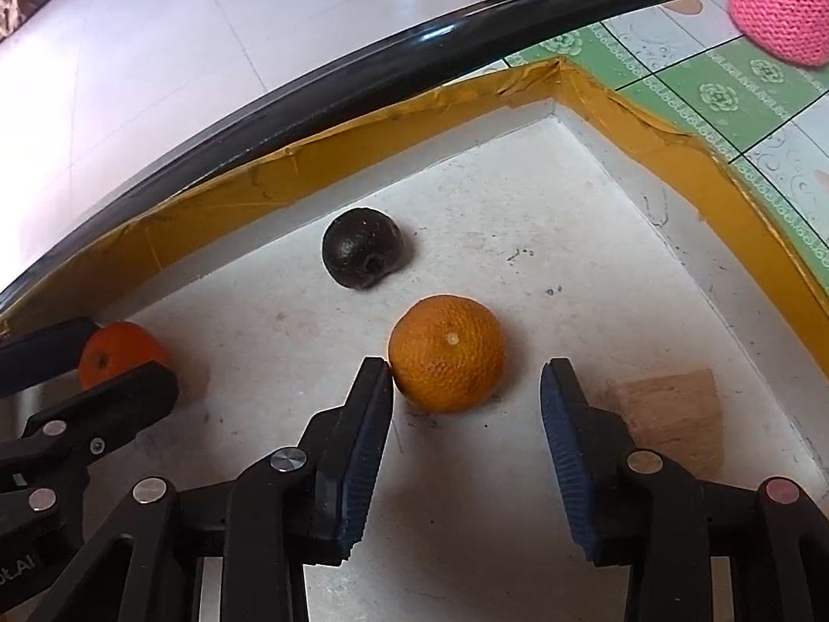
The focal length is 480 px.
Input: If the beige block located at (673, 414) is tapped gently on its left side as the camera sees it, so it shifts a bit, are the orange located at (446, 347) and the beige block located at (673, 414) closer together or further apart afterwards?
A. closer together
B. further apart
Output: B
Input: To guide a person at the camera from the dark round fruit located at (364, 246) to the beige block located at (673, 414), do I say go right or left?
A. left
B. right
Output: B
